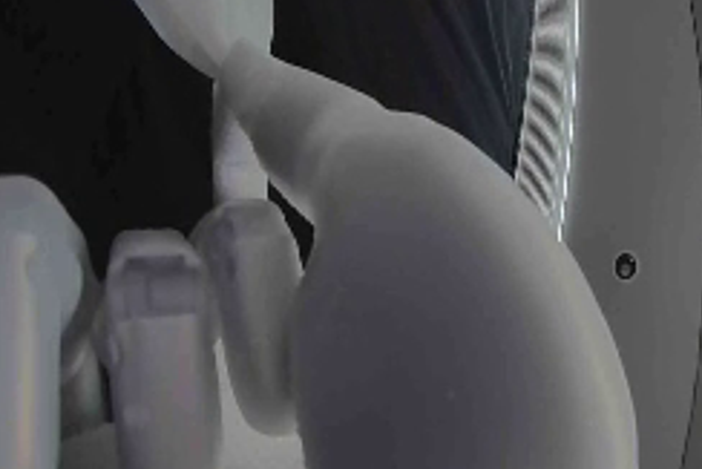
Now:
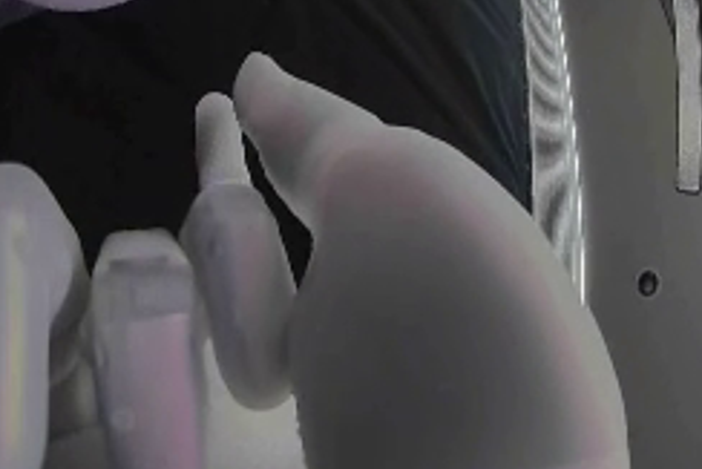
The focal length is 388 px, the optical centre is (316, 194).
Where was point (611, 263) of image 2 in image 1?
[591, 236]
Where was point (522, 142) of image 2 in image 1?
[518, 82]
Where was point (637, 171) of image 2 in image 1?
[634, 150]
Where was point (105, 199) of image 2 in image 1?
[24, 20]
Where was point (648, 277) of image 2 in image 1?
[627, 260]
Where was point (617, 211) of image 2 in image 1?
[606, 184]
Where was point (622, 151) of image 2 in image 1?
[622, 124]
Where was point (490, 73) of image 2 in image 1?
out of view
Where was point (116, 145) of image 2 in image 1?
out of view
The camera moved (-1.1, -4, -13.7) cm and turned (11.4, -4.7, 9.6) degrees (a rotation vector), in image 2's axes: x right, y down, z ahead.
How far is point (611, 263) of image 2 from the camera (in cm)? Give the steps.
In image 1: (591, 236)
Lens distortion: too large to triangulate
Depth by eye ≈ 119.5 cm
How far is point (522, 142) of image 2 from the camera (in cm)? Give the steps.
In image 1: (518, 82)
Lens distortion: too large to triangulate
Depth by eye ≈ 158.3 cm
